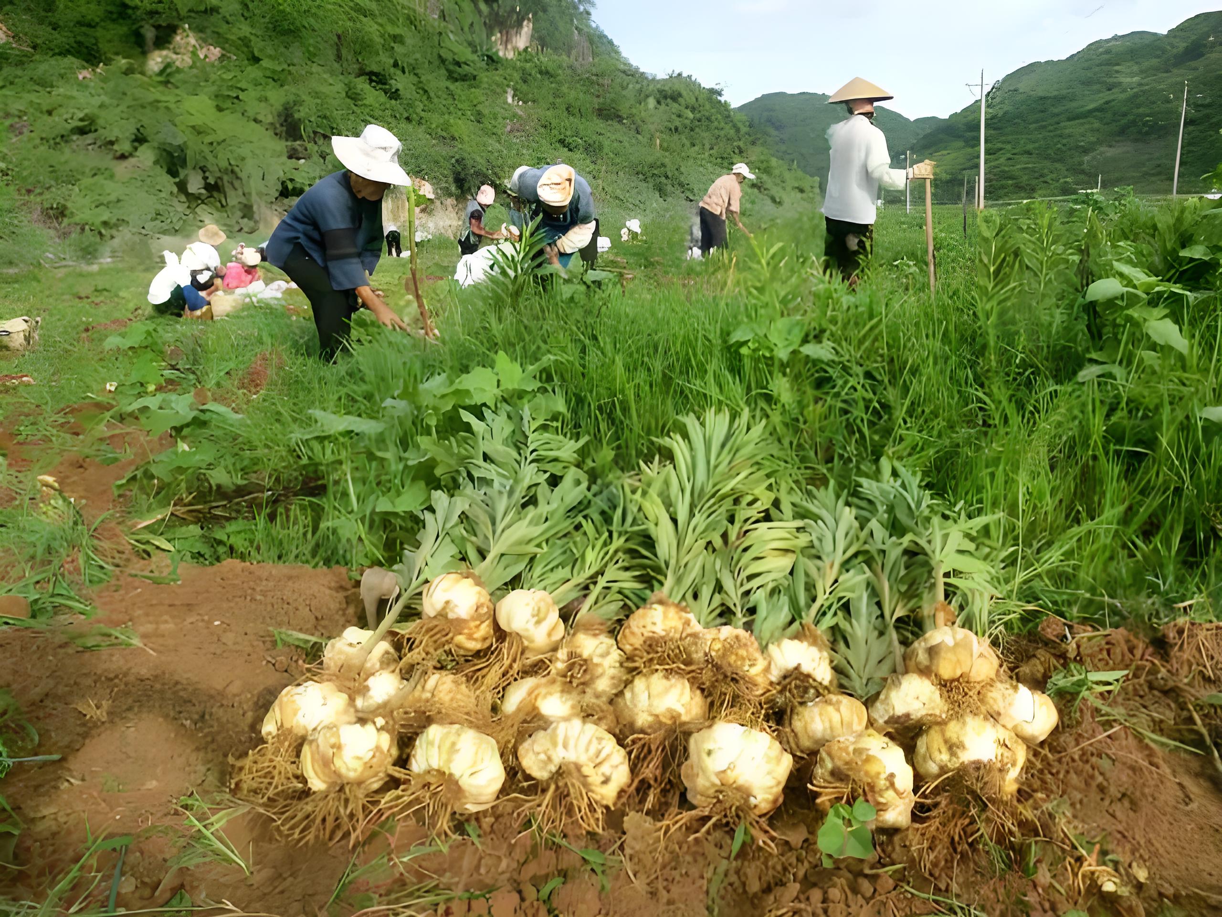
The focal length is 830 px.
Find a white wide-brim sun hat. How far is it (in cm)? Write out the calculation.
Pixel: (372, 155)
Edge pixels: (332, 137), (411, 180)
Size in pixels = sqrt((411 - 332)**2 + (180 - 137)**2) = 90 px
Real size ~ 41.6 cm
Distance from the camera = focal length * real size / size in pixels = 830 * 41.6 / 90 = 383.6 cm
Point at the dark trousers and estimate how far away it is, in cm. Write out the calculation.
Pixel: (323, 302)
Edge pixels: (296, 245), (345, 347)
Size in pixels = sqrt((345 - 296)**2 + (347 - 245)**2) = 113 px
Real size ~ 59.1 cm
Distance from the camera = focal length * real size / size in pixels = 830 * 59.1 / 113 = 434.1 cm
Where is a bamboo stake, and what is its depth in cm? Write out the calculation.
Pixel: (412, 263)
Edge pixels: (408, 182), (426, 336)
Size in pixels = sqrt((426 - 408)**2 + (336 - 182)**2) = 155 px
Real size ~ 71.2 cm
Distance from the camera = focal length * real size / size in pixels = 830 * 71.2 / 155 = 381.3 cm
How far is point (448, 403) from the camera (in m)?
2.443
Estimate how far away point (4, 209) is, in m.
4.901
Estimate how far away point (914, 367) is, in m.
2.689
